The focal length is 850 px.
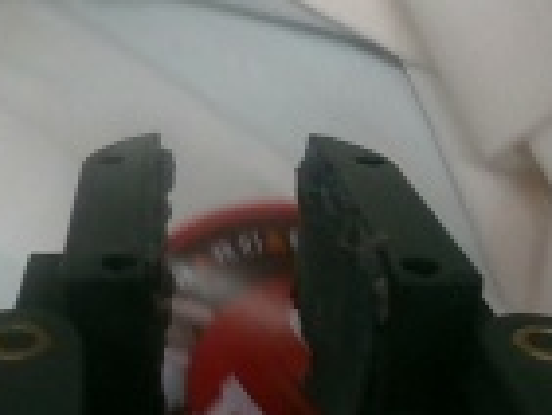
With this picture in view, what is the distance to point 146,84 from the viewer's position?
0.237 meters

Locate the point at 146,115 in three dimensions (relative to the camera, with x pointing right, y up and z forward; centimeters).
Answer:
(-3.6, 2.6, 23.4)

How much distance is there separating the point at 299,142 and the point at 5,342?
17.1 centimetres

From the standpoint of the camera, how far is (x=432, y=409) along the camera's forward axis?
0.082 m

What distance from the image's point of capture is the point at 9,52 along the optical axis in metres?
0.234

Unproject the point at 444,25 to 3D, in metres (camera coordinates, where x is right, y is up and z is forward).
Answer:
(0.039, 0.044, 0.210)

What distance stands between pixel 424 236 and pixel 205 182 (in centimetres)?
14.8

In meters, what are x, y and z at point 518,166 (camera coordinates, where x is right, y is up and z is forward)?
(0.057, 0.010, 0.214)

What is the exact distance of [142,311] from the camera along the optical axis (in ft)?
0.257

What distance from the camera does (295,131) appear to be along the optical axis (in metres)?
0.238

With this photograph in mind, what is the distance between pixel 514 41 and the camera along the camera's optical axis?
0.196m

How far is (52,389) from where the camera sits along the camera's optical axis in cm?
6.5

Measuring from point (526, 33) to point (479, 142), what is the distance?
0.028m

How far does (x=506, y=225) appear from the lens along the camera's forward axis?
224 mm

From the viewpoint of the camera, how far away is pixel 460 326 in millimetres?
79

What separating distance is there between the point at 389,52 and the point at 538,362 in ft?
0.573
